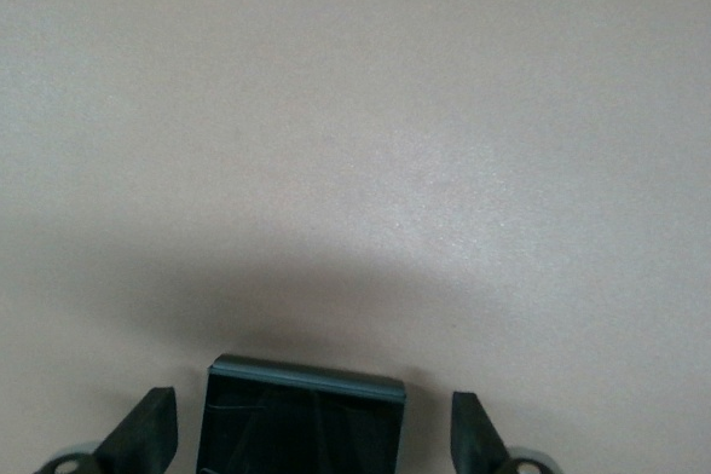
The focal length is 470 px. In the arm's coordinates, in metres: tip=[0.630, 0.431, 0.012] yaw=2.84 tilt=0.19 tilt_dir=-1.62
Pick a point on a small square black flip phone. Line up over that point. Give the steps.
Small square black flip phone: pixel (304, 431)
Going straight down, the gripper lands at: (318, 399)
Gap right in the image ≈ -0.006 m
Gap up in the image ≈ -0.011 m
Image right, in the arm's axes = (cos(yaw), sin(yaw)) = (cos(2.84), sin(2.84)) = (-0.955, 0.297)
Image up, in the arm's axes = (-sin(yaw), cos(yaw)) = (-0.297, -0.955)
Move = gap right × image right + gap up × image up = -0.006 × (-0.955, 0.297) + (-0.011) × (-0.297, -0.955) = (0.009, 0.009) m
New position = tip + move = (0.630, 0.431) + (0.009, 0.009) = (0.639, 0.440) m
Length of the move = √(0.009² + 0.009²) = 0.013 m
Lined up before the move (within 0.02 m)? 0.013 < 0.02, so yes
